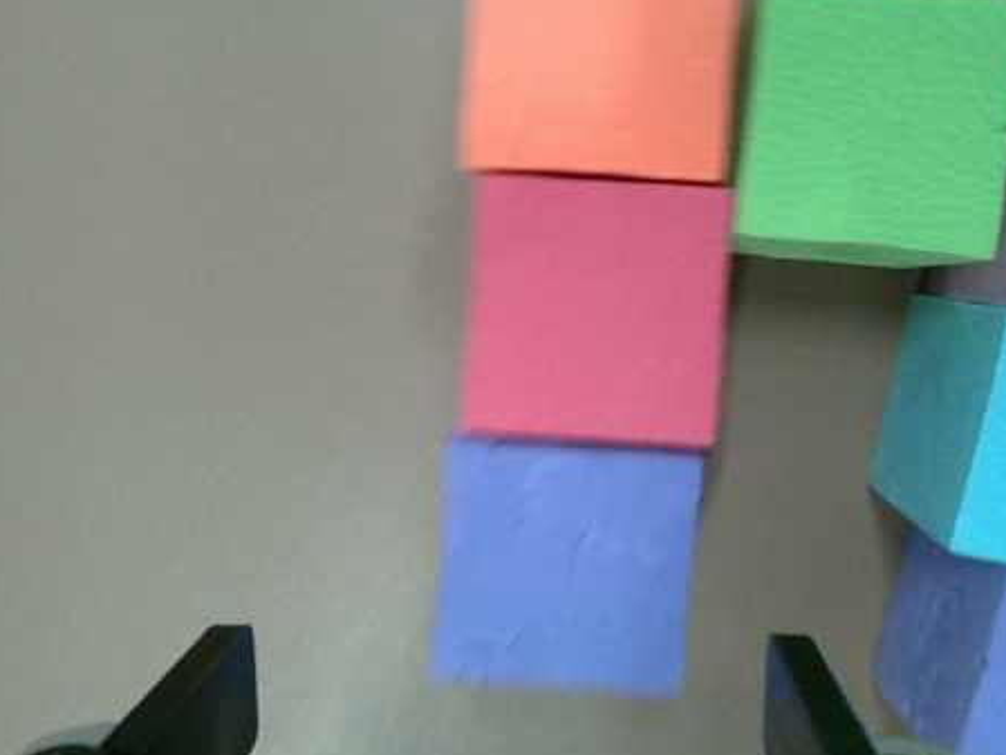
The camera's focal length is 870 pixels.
**Width across the pink block seen at <597, 274>, please.**
I'd estimate 0.059 m.

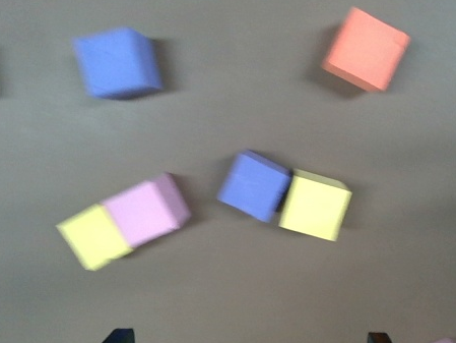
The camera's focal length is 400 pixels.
**Width across the pink cube seen at <147, 211>, please.**
I'd estimate 0.081 m.

